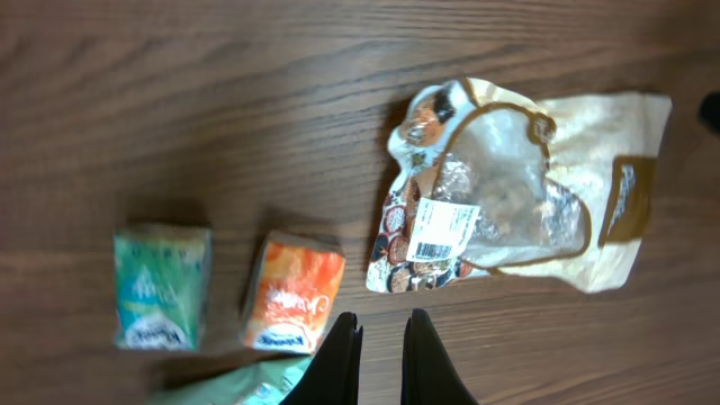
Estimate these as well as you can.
Q: How far is pixel <89, 369> located from pixel <165, 338>?
a: 4.3 centimetres b: 2.4 centimetres c: 13.8 centimetres d: 7.7 centimetres
A: d
Q: checking depth order, pixel <127, 70> or pixel <89, 369> nearer the camera?
a: pixel <89, 369> b: pixel <127, 70>
A: b
Q: From where this photo was taken, how far away is pixel <389, 118>?
a: 5.3 centimetres b: 2.4 centimetres c: 24.7 centimetres d: 11.4 centimetres
A: c
Q: Need the closer of pixel <365, 276> and pixel <165, 338> to the camera.
a: pixel <165, 338> b: pixel <365, 276>
A: a
Q: How far is pixel <309, 159> to pixel <389, 118>?
a: 6.0 centimetres b: 3.2 centimetres c: 11.4 centimetres
A: a
